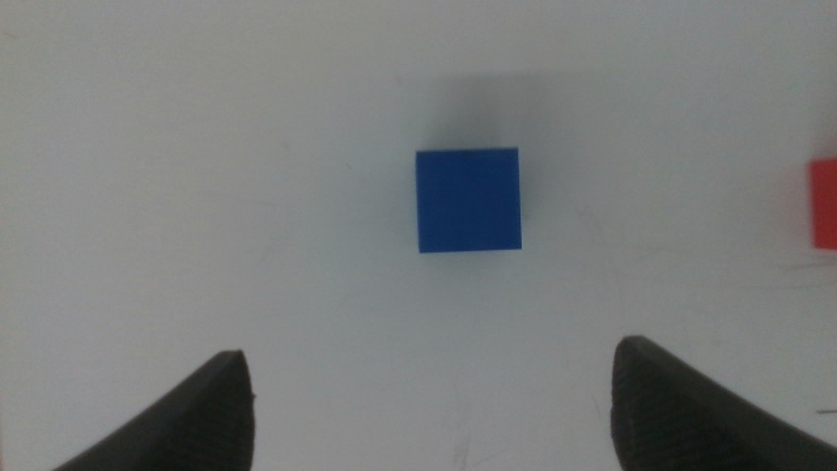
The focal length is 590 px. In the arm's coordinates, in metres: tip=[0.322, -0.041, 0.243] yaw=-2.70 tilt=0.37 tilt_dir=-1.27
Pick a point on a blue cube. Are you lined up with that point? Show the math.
Blue cube: pixel (466, 178)
Where the gripper would land: (407, 290)
Gap right in the image ≈ 0.028 m
Gap up in the image ≈ 0.057 m
Image right, in the arm's axes = (cos(yaw), sin(yaw)) = (cos(-2.70), sin(-2.70)) = (-0.904, -0.427)
Image up, in the arm's axes = (-sin(yaw), cos(yaw)) = (0.427, -0.904)
Move = gap right · image right + gap up · image up = 0.028 · (-0.904, -0.427) + 0.057 · (0.427, -0.904) = (-0.001, -0.063) m
New position = tip + move = (0.322, -0.041) + (-0.001, -0.063) = (0.321, -0.104) m
Distance to move = √((-0.001)² + (-0.063)²) = 0.063 m
Lined up (within 0.02 m)? 0.063 ≥ 0.02, so no
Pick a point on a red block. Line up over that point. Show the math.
Red block: pixel (824, 168)
Where the gripper would land: (407, 290)
Gap right in the image ≈ 0.233 m
Gap up in the image ≈ 0.061 m
Image right, in the arm's axes = (cos(yaw), sin(yaw)) = (cos(-2.70), sin(-2.70)) = (-0.904, -0.427)
Image up, in the arm's axes = (-sin(yaw), cos(yaw)) = (0.427, -0.904)
Move = gap right · image right + gap up · image up = 0.233 · (-0.904, -0.427) + 0.061 · (0.427, -0.904) = (-0.185, -0.155) m
New position = tip + move = (0.322, -0.041) + (-0.185, -0.155) = (0.137, -0.196) m
Distance to move = √((-0.185)² + (-0.155)²) = 0.241 m
Already lined up (within 0.02 m)? 0.241 ≥ 0.02, so no
